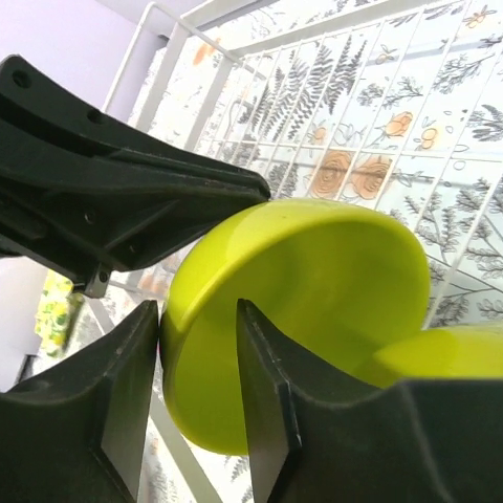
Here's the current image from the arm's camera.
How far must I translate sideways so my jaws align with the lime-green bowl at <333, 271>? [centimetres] Just about 6 cm to the right.
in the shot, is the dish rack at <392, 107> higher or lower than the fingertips The dish rack at <392, 107> is higher in the shot.
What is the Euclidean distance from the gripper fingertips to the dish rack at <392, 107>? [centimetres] Something like 22 cm.
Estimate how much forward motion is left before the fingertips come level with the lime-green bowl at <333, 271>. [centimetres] Around 3 cm to go.
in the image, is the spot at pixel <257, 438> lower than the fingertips Yes.
